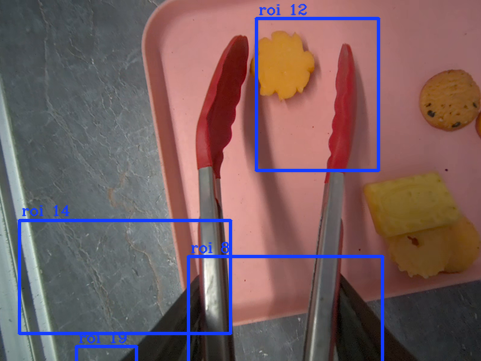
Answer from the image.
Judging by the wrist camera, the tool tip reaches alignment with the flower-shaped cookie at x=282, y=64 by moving up.
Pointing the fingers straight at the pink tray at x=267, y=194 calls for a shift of 0.3 centimetres left and 0.7 centimetres up.
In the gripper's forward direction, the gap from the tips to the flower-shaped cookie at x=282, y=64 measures 9.5 centimetres.
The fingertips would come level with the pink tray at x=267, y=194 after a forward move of 6.9 centimetres.
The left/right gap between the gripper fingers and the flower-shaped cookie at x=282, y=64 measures 0.7 centimetres right.
